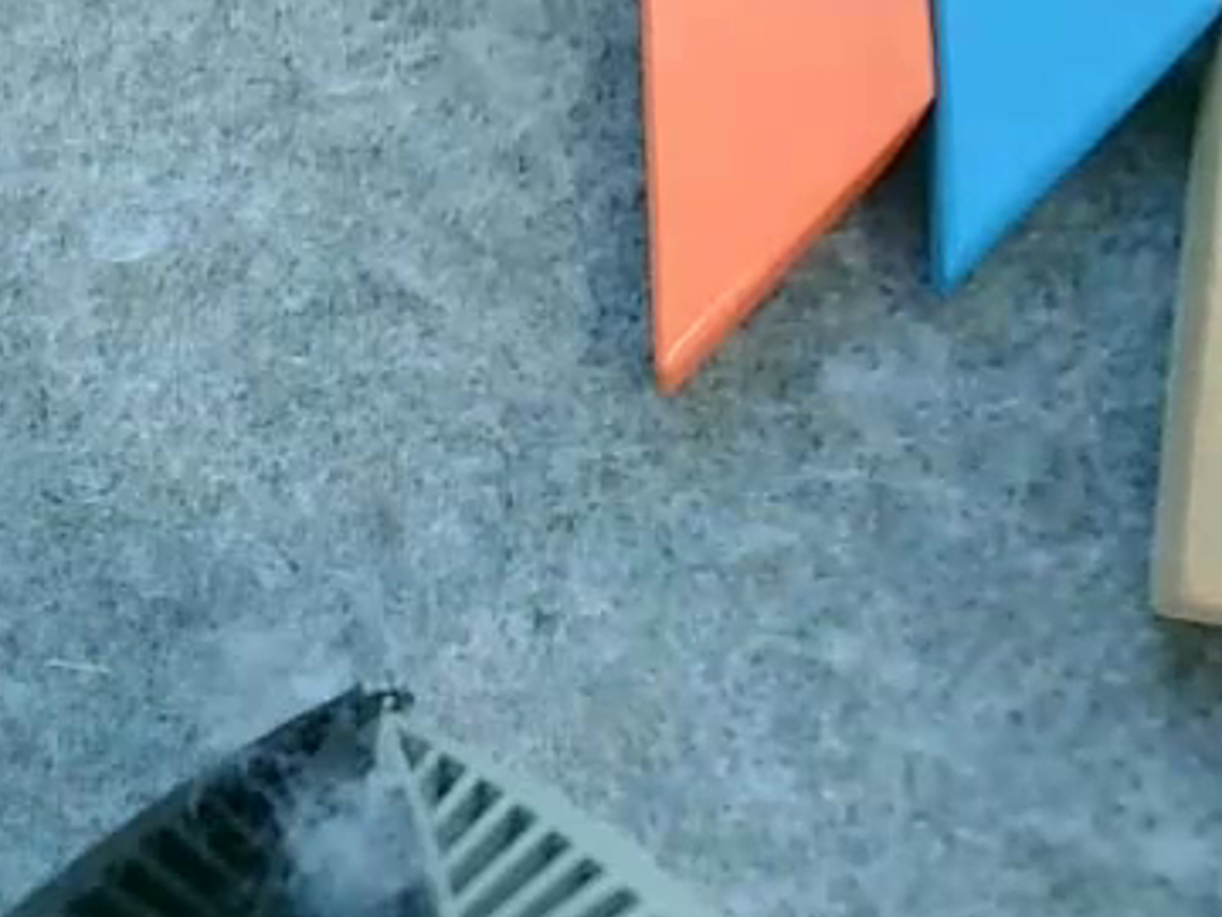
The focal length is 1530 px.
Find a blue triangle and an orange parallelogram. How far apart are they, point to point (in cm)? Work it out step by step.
Blue triangle: at (1040, 15), depth ~ 13.2 cm
Orange parallelogram: at (785, 15), depth ~ 13.6 cm
Difference across the image ~ 2.1 cm
Depth difference = 13.6 - 13.2 = 0.4 cm
Distance = sqrt(difference across the image**2 + depth difference**2) = sqrt(2.1**2 + 0.4**2) = 2.1 cm
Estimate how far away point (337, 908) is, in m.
0.111
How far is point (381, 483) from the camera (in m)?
0.145
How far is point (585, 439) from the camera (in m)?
0.142
